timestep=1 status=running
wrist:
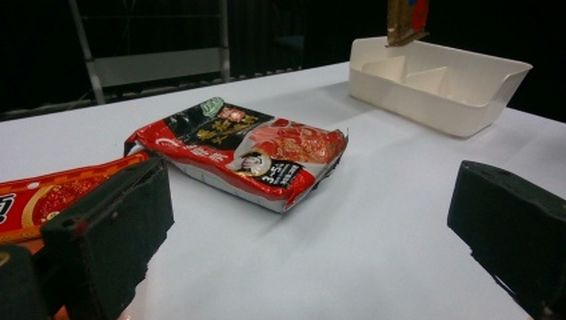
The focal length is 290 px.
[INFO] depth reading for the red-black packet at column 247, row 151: 27.4cm
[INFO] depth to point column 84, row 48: 138.5cm
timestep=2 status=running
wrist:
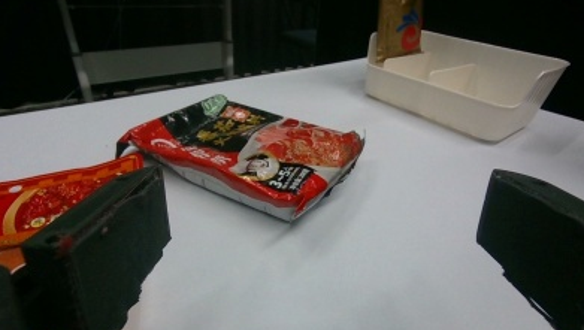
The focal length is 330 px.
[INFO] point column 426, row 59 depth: 53.7cm
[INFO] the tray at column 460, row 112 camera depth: 40.6cm
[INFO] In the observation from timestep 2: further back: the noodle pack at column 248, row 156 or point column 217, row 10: Point column 217, row 10
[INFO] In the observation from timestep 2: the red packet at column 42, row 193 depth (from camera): 24.2cm
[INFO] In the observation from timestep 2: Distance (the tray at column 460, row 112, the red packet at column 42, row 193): 44.1cm
